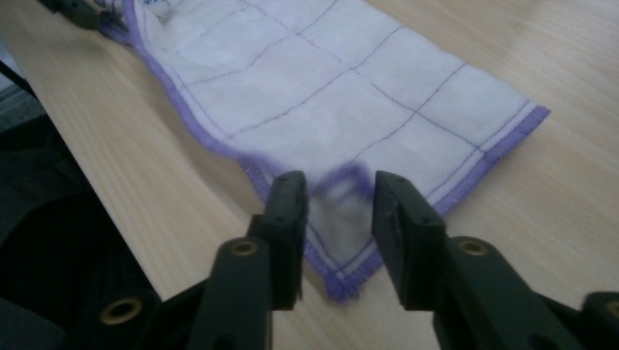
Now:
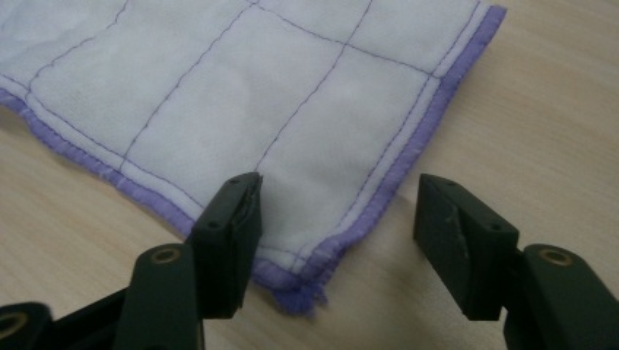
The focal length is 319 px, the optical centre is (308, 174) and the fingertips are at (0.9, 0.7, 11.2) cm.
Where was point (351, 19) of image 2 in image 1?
[423, 94]
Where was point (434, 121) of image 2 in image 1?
[472, 183]
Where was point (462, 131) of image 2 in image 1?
[496, 198]
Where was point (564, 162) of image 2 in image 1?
[581, 242]
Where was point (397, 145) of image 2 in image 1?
[440, 192]
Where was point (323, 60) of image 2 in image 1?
[396, 119]
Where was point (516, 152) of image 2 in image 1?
[540, 224]
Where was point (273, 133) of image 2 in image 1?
[351, 156]
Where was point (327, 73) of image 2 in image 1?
[397, 129]
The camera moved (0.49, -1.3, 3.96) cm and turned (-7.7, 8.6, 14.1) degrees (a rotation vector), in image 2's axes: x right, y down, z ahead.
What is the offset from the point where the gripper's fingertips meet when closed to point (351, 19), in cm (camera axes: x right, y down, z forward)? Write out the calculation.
In image 1: (423, 94)
Lens distortion: small
Corrected for the turn = (423, 94) rotated by (7.7, -8.6, -14.1) degrees = (348, 30)
Shift in y = 30 - 19 = 11 px
Pixels from centre = 30 - 174 = -144 px
Depth = (focal length * move down - pixels from centre * move ahead) / shift = (319 * (-1.3) - (-144) * 3.96) / 11 = (-414.7 - (-570.24)) / 11 = 155.54 / 11 = 14.1 cm
Right of the camera = (x - centre x) * depth / focal length = (351 - 308) * 14.1 / 319 = 1.9 cm
Down from the camera = (y - centre y) * depth / focal length = (19 - 174) * 14.1 / 319 = -6.9 cm
From the fingertips = (right, down, depth) - fingertips = (1.9, -6.9, 14.1) - (0.9, 0.7, 11.2) = (1.0, -7.6, 2.9) cm
Between the fingers? no
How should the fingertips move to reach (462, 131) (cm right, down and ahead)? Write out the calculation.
In image 1: (496, 198)
Lens distortion: small
Corrected for the turn = (496, 198) rotated by (7.7, -8.6, -14.1) degrees = (433, 117)
Shift in x = 433 - 462 = -29 px
Pixels from centre = 433 - 308 = 125 px
Depth = (focal length * move right - pixels from centre * move ahead) / shift = (319 * 0.49 - 125 * 3.96) / (-29) = (156.31 - 495) / (-29) = -338.69 / (-29) = 11.7 cm
Right of the camera = (x - centre x) * depth / focal length = (462 - 308) * 11.7 / 319 = 5.6 cm
Down from the camera = (y - centre y) * depth / focal length = (131 - 174) * 11.7 / 319 = -1.6 cm
From the fingertips = (right, down, depth) - fingertips = (5.6, -1.6, 11.7) - (0.9, 0.7, 11.2) = (4.7, -2.3, 0.5) cm
Between the fingers? no
